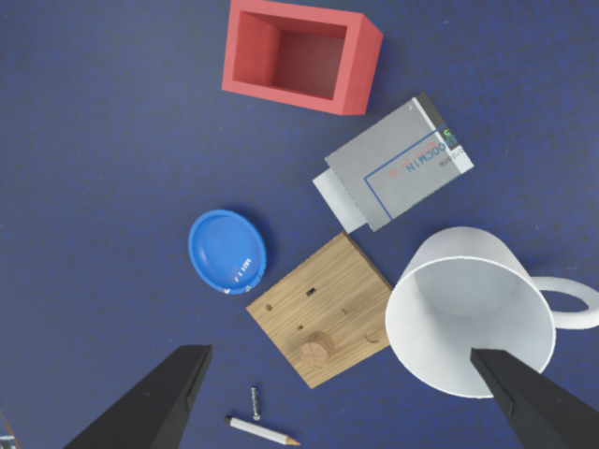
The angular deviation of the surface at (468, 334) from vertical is 6 degrees.
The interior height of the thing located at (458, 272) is 9.6 centimetres.
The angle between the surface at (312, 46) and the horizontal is 0 degrees.
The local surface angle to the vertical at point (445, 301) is 90 degrees.
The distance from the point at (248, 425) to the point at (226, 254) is 21.8 centimetres.
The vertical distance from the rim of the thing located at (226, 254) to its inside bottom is 1.2 centimetres.
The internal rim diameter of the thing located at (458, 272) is 9.7 centimetres.
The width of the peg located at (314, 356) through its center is 3.0 centimetres.
